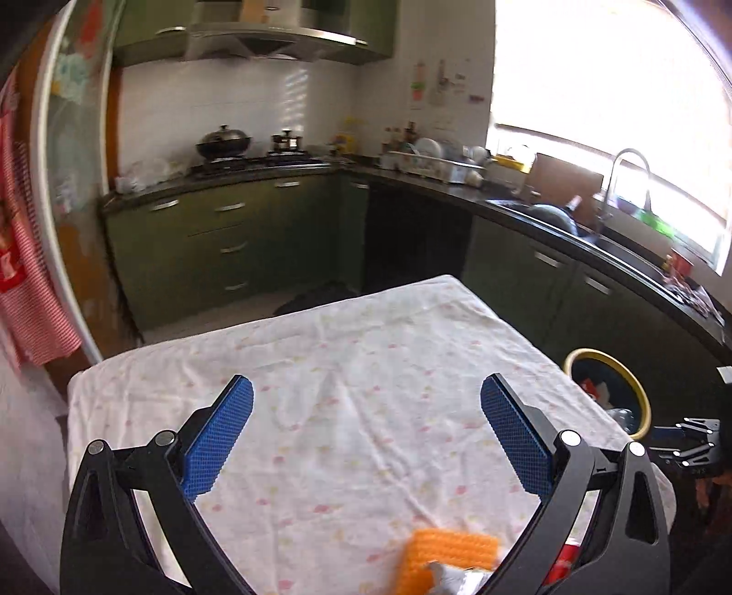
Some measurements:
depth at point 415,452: 23.5 cm
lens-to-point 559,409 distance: 27.1 cm
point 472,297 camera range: 45.8 cm
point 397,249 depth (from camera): 130.5 cm
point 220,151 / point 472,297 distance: 143.1 cm
